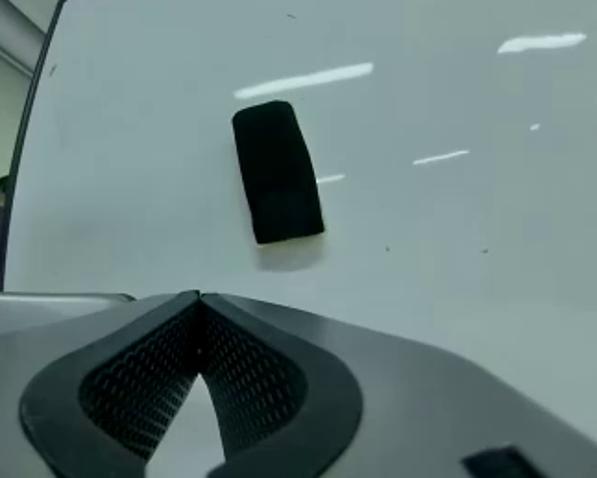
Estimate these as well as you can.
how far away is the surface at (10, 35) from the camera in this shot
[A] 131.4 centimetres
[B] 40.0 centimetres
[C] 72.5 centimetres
C
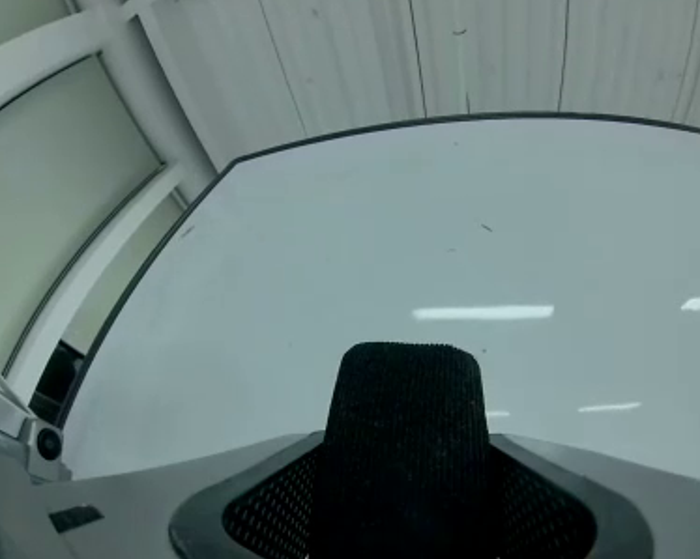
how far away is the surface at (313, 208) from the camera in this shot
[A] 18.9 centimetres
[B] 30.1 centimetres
B
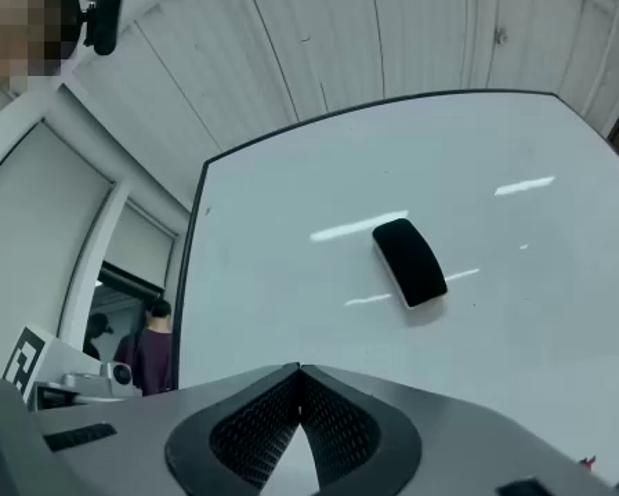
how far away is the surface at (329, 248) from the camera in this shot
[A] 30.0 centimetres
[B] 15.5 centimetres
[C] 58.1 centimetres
A
